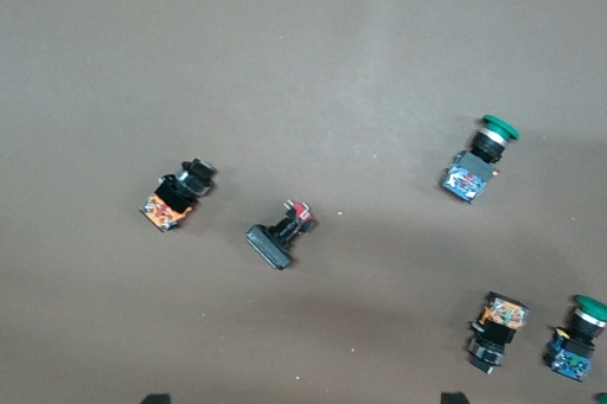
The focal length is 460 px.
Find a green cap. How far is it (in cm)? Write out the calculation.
Position in the image: (493, 123)
Endpoints: (484, 116), (517, 138)
Apparent size = √((517 − 484)² + (138 − 116)²) = 40 px
Actual size ≈ 3.6 cm
Distance = focal length × actual size / apparent size = 460 × 3.6 / 40 = 41.4 cm
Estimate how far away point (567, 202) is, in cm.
44.6
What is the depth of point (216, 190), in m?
0.467
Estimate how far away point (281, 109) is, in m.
0.450
